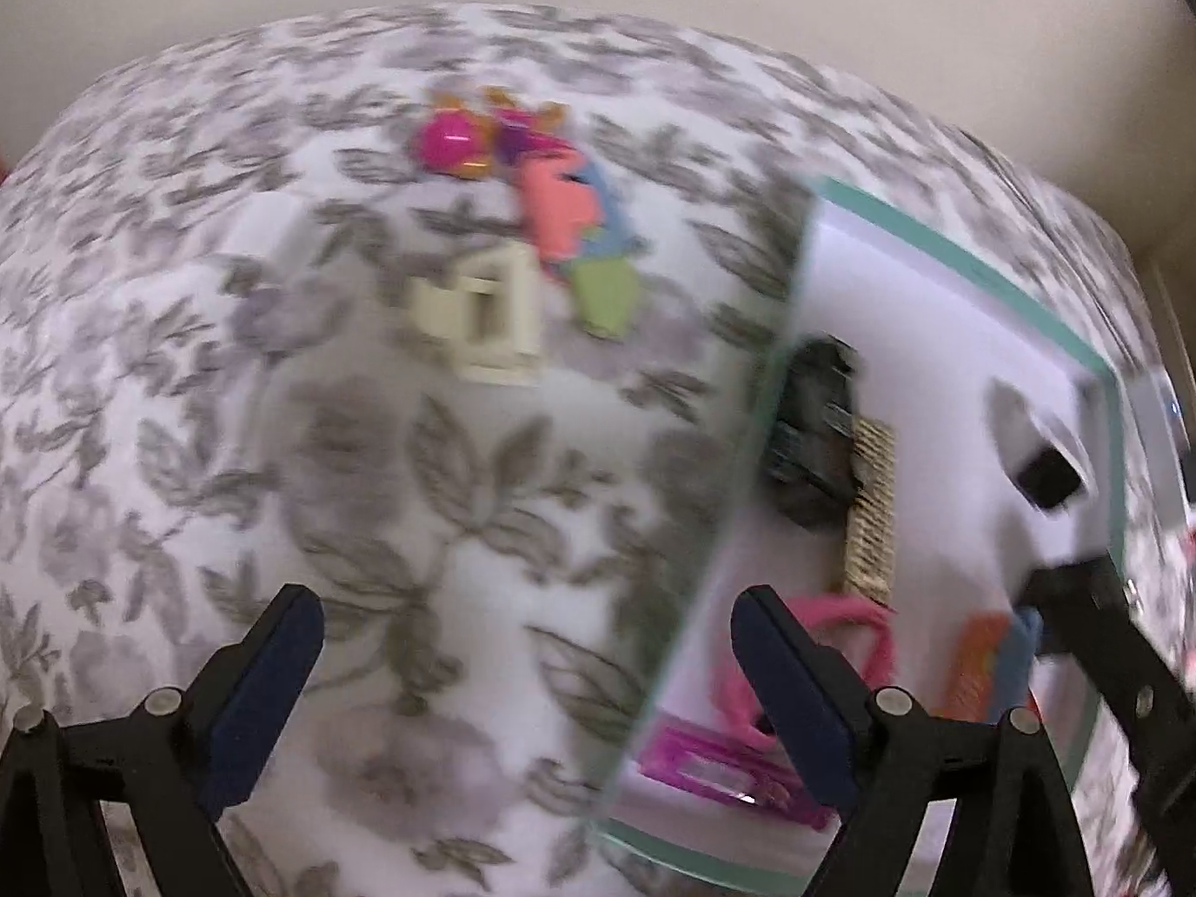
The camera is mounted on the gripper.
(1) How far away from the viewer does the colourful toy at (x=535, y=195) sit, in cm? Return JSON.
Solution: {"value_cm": 22.6}
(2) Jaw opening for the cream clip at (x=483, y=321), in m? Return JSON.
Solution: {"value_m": 0.053}
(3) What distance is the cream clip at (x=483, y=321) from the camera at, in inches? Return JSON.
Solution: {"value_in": 7.8}
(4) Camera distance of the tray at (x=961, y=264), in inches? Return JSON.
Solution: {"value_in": 7.8}
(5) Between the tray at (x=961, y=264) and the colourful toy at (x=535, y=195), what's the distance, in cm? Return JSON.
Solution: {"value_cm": 22.7}
